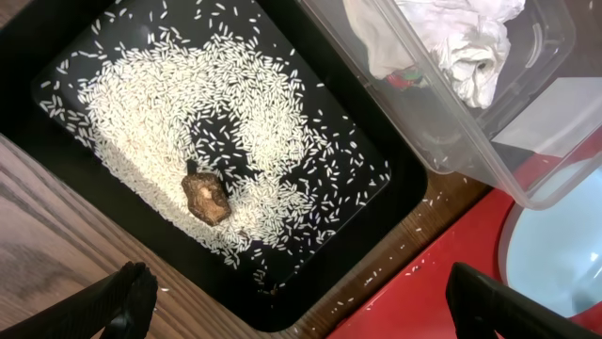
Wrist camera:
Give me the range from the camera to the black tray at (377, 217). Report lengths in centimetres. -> It's roughly 26.5 cm from the lens.
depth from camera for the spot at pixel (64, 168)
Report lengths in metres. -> It's roughly 0.201 m from the lens.
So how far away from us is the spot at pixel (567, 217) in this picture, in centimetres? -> Close to 33.1 cm.
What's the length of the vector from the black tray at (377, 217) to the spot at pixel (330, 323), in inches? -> They're about 4.9 in apart.
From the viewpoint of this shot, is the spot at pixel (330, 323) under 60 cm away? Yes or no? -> yes
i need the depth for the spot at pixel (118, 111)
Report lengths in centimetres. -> 22.0 cm, roughly.
